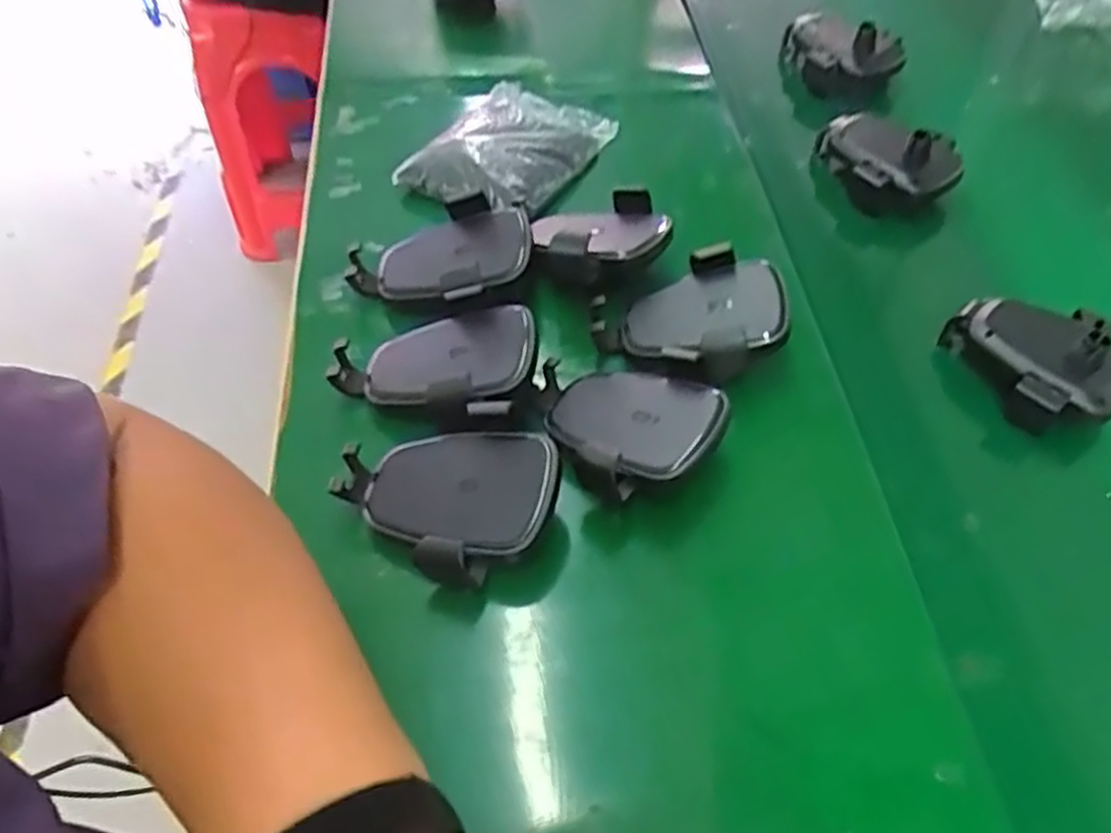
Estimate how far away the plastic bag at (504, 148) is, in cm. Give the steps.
Endpoints: (392, 182), (618, 124)
Physical span ≈ 18.3 cm
Apparent span = √((618 − 392)² + (182 − 124)²) = 233 px
Focal length ≈ 790 px
Distance = focal length × physical span ÷ apparent span = 790 × 18.3 ÷ 233 = 62.0 cm
